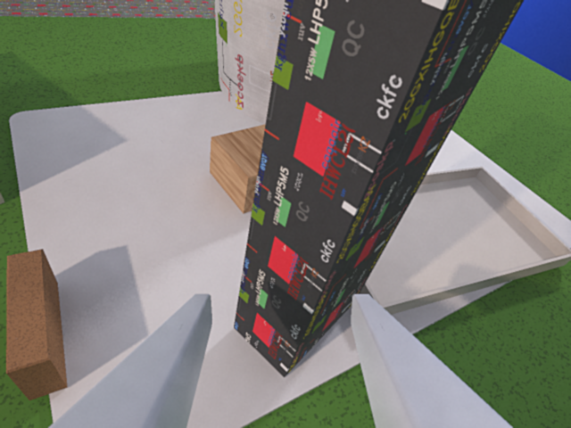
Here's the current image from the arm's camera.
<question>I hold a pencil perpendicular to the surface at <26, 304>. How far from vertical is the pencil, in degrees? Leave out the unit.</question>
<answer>0</answer>
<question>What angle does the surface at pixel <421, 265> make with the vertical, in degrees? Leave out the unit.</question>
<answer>90</answer>
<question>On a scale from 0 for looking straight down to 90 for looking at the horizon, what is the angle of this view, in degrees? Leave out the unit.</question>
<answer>46</answer>
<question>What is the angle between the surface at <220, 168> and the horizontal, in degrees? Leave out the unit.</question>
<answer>90</answer>
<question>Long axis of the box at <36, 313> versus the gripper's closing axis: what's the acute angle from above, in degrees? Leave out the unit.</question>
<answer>65</answer>
